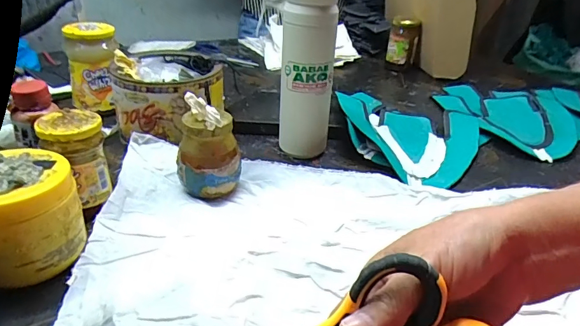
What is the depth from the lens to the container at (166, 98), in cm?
62.5
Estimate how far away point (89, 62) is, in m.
0.639
